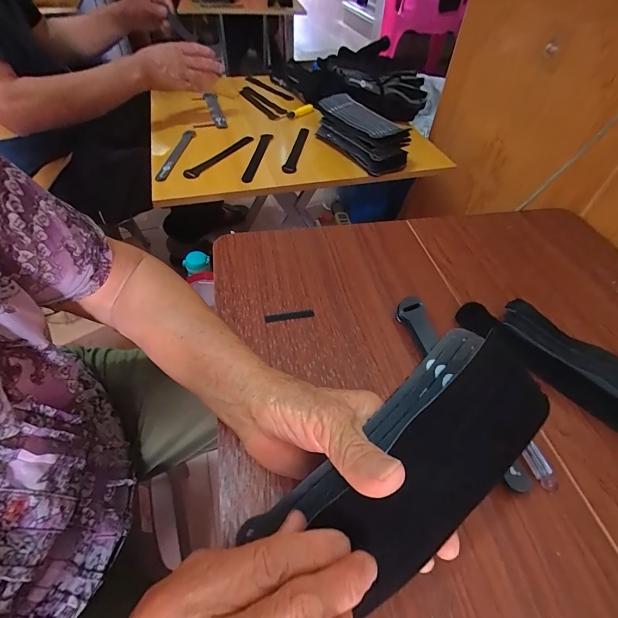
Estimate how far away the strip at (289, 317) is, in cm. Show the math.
Endpoints: (264, 320), (314, 312)
Real span ~ 5.7 cm
Span in the image = sqrt((314 - 264)**2 + (320 - 312)**2) = 51 px
Focal length ~ 340 px
Distance from the camera = focal length * real span / span in the image = 340 * 5.7 / 51 = 38.0 cm
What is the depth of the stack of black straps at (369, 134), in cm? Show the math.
Endpoints: (316, 106), (407, 156)
Real span ~ 21.2 cm
Span in the image = sqrt((407 - 316)**2 + (156 - 106)**2) = 104 px
Distance from the camera = focal length * real span / span in the image = 340 * 21.2 / 104 = 69.3 cm
